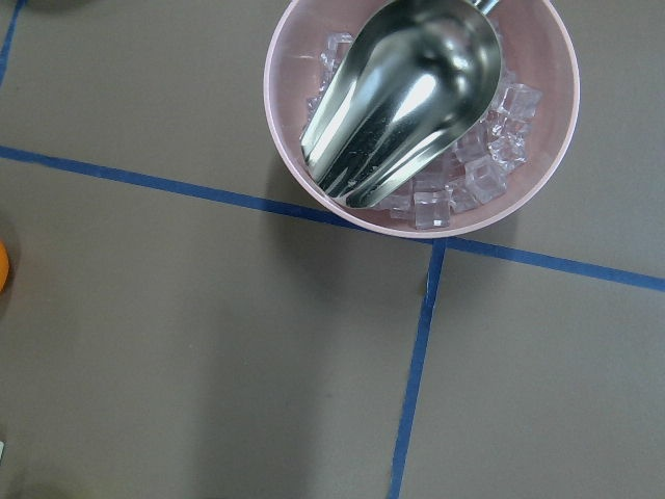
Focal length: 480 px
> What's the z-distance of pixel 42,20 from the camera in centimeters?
42.2
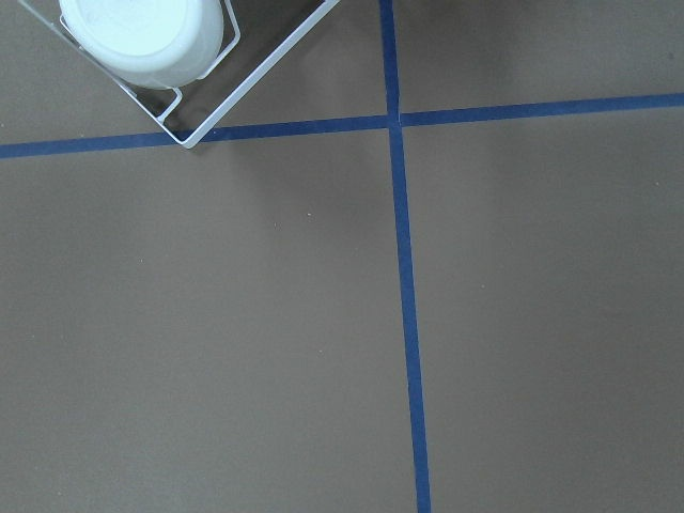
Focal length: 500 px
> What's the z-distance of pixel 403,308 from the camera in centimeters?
36.1
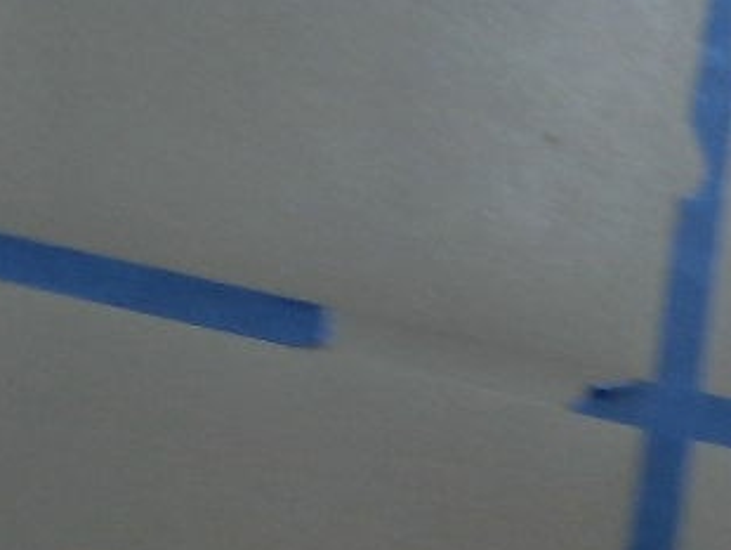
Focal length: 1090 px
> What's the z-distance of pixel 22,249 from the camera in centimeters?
22.7
